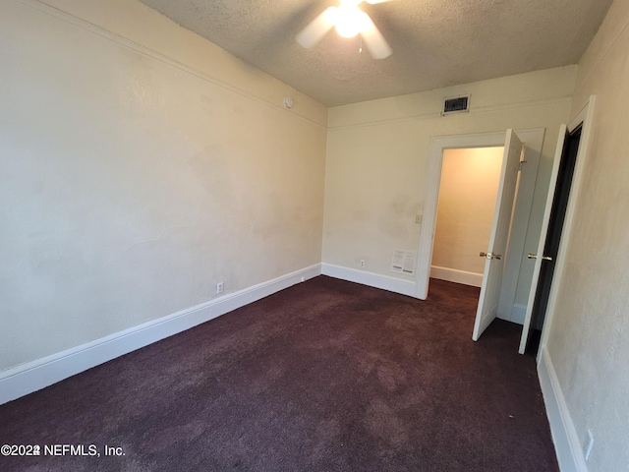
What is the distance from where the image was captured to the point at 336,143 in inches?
167

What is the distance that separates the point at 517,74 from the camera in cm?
288

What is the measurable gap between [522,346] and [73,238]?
3.82 meters

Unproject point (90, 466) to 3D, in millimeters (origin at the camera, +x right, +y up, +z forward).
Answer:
(-1144, -1180, 1375)

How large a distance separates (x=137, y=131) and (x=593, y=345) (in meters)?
3.23

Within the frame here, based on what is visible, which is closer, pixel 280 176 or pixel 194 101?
pixel 194 101

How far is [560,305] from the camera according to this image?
6.50 ft

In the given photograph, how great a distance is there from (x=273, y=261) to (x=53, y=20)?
2.82m

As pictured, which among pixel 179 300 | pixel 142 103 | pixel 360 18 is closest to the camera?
pixel 360 18

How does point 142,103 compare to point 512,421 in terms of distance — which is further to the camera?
point 142,103

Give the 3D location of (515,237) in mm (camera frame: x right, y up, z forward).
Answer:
(2317, -17, 3098)

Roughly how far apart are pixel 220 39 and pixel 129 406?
3.02 meters

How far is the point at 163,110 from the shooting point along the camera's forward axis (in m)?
2.28

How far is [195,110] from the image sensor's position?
250cm

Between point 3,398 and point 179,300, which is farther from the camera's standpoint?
point 179,300

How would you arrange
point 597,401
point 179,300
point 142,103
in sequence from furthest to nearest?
point 179,300
point 142,103
point 597,401

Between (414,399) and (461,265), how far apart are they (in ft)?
10.6

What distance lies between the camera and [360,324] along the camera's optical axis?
2945 mm

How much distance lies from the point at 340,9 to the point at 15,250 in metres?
2.51

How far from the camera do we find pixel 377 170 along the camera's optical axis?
12.9 ft

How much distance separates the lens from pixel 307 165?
4.00 metres

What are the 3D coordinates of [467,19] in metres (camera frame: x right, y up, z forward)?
(1.15, 1.63, 2.02)

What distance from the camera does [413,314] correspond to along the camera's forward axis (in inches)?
128
